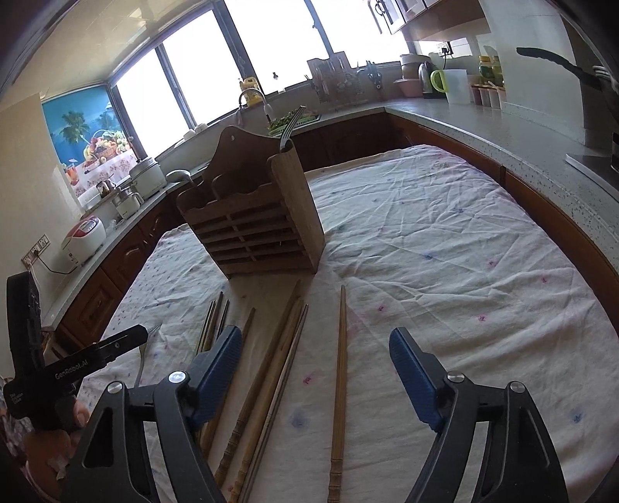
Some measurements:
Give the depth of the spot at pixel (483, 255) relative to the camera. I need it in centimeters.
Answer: The spot at pixel (483, 255) sits about 20.5 cm away.
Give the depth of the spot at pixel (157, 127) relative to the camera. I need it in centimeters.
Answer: The spot at pixel (157, 127) sits about 163.1 cm away.
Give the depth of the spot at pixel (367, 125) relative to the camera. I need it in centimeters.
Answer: The spot at pixel (367, 125) sits about 104.2 cm away.
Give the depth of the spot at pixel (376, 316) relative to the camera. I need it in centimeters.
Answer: The spot at pixel (376, 316) sits about 20.5 cm away.
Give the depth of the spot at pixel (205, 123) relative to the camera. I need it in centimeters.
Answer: The spot at pixel (205, 123) sits about 160.1 cm away.
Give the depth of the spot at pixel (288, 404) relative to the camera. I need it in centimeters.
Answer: The spot at pixel (288, 404) sits about 16.7 cm away.
